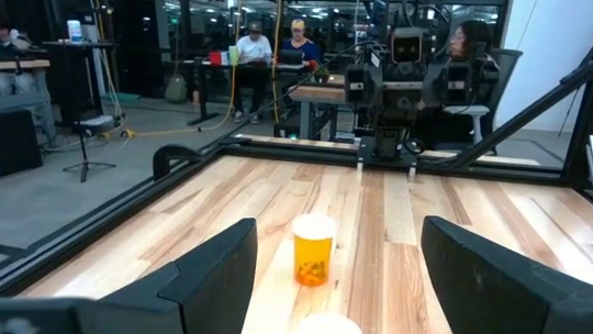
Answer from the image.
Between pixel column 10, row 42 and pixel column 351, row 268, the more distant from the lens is pixel column 10, row 42.
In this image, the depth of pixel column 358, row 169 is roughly 75 cm.
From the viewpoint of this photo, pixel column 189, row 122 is 402 cm away.
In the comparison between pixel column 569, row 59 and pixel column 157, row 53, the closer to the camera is pixel column 569, row 59.
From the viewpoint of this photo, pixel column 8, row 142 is 289 cm away.
